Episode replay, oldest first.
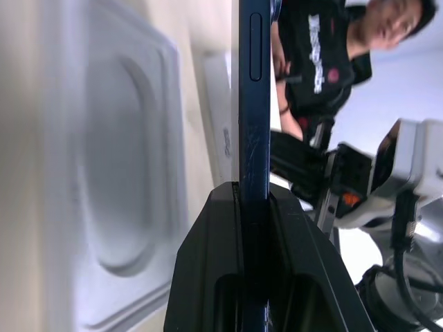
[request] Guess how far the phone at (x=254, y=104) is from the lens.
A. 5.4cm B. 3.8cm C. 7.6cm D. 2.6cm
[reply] C
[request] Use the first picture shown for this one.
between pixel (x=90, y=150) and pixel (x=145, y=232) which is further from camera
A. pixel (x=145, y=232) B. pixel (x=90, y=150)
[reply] A
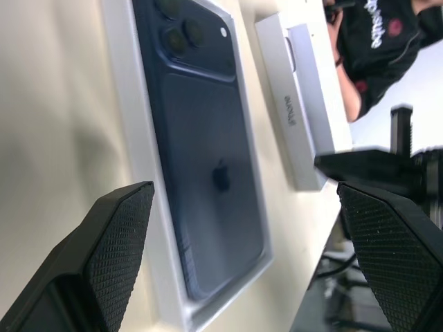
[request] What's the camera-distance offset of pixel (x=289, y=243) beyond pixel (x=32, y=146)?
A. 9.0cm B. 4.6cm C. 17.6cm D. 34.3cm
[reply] C
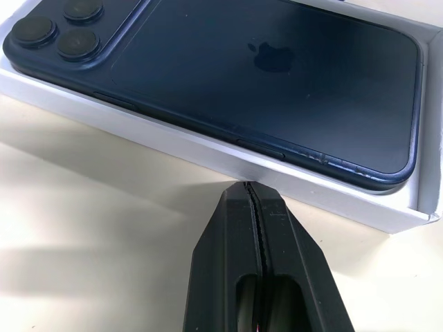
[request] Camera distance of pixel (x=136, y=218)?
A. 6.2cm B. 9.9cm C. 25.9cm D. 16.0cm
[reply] B
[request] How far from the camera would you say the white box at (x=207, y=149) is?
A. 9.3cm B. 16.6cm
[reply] A
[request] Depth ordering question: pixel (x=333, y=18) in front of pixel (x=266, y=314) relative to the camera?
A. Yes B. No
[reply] B
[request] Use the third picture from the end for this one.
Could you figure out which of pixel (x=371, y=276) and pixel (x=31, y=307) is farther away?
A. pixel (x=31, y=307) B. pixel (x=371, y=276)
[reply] B
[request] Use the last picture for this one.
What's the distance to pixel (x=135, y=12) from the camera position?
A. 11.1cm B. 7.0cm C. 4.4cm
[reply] A
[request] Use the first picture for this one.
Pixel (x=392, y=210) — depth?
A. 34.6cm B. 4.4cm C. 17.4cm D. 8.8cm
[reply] C
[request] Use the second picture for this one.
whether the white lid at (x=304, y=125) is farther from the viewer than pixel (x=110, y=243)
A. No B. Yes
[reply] B
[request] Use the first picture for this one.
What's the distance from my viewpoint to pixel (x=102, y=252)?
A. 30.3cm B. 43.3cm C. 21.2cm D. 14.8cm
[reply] D
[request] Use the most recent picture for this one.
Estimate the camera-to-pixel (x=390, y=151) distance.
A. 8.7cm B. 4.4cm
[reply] A
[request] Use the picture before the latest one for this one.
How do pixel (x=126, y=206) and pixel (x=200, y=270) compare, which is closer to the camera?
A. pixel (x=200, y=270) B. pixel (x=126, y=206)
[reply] B
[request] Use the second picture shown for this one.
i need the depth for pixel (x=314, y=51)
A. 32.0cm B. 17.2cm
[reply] A
